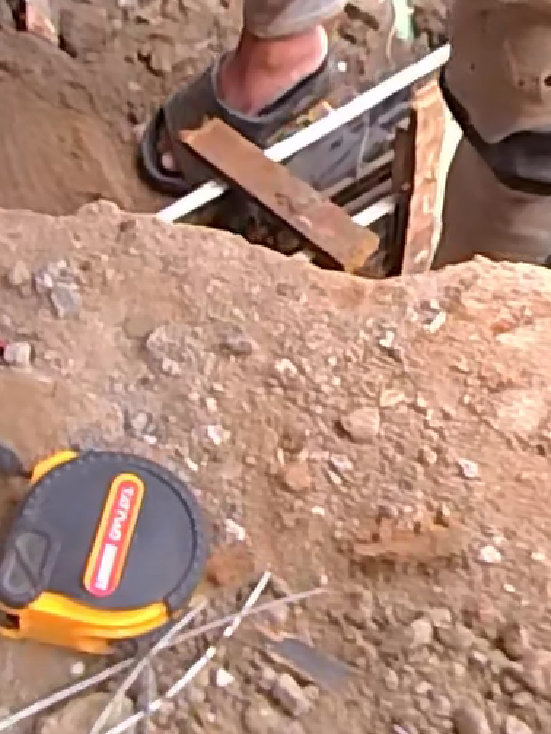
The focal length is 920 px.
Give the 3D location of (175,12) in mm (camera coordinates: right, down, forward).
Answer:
(-144, -507, 1385)

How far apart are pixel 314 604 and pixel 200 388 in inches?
4.70

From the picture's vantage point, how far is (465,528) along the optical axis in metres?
0.373

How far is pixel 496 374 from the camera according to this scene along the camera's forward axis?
42.7 cm

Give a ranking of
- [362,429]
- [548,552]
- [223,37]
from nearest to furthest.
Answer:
[548,552]
[362,429]
[223,37]

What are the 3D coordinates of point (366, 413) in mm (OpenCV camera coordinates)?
(41, 21, 412)

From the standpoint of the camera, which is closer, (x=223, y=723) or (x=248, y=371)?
(x=223, y=723)

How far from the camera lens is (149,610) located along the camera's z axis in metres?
0.308

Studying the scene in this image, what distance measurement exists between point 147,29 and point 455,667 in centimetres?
120.3

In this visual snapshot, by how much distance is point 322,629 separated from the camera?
1.140 feet

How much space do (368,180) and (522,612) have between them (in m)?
0.726

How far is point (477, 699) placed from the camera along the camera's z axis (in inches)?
12.86

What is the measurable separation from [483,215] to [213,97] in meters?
0.596

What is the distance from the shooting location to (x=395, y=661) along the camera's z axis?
33.4 cm

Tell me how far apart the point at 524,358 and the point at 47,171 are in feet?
2.624

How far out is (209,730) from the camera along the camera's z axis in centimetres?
31.2

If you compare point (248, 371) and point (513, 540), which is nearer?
point (513, 540)

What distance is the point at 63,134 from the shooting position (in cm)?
111.6

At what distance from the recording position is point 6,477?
362 mm

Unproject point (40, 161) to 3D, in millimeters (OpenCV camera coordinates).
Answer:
(-274, -237, 1102)

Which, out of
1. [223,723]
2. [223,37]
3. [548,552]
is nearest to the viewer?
[223,723]

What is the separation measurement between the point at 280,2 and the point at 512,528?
764 mm

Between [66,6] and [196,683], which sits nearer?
[196,683]
